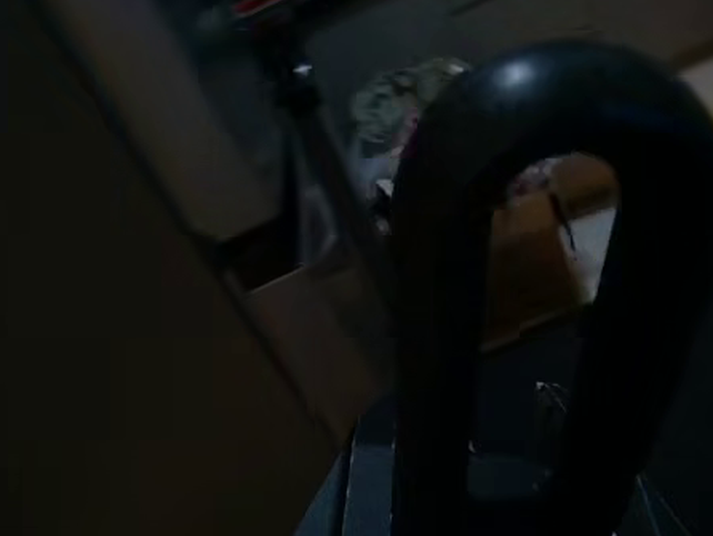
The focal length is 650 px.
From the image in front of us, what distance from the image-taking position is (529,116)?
0.058 metres

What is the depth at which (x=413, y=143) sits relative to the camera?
0.069 m

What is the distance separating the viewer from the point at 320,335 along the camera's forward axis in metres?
0.526

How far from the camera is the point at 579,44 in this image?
0.201 feet

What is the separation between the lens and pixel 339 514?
0.070m
